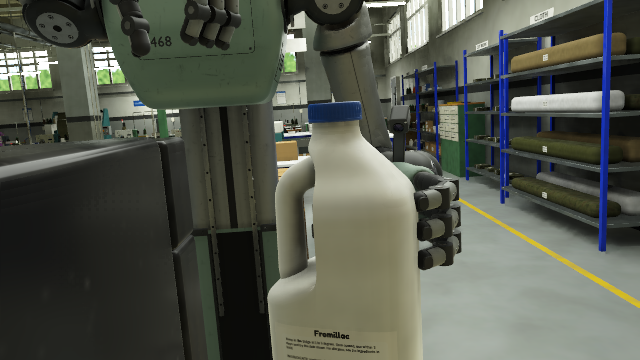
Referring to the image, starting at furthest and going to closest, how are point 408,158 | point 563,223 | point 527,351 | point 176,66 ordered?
1. point 563,223
2. point 527,351
3. point 176,66
4. point 408,158

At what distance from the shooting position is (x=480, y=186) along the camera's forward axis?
635.3 centimetres

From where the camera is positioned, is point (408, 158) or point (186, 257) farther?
point (408, 158)

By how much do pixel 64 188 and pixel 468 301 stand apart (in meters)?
2.889

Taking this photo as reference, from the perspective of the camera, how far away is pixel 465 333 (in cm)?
236.3

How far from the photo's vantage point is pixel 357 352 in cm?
33.2

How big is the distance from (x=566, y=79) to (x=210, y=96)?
4.984 meters

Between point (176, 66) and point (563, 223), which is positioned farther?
point (563, 223)

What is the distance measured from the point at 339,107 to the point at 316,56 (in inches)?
449.98

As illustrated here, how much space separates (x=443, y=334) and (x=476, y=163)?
5.249m

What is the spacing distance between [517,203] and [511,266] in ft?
7.021

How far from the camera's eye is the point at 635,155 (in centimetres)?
350.4

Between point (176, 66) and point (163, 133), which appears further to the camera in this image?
point (163, 133)

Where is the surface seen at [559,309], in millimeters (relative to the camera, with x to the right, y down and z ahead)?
(1328, 718, 2557)

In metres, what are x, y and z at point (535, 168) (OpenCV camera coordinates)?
(2.640, -0.141, 5.650)

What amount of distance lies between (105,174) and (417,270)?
0.273m

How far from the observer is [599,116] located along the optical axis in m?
3.343

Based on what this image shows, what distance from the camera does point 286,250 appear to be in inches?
14.67

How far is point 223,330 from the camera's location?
1052mm

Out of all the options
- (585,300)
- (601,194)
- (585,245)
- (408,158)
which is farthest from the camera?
(585,245)

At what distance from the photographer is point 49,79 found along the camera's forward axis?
56.417 feet

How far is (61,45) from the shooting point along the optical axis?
0.819 meters

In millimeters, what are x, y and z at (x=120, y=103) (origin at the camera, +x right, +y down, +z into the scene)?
(-6885, -2640, 15917)
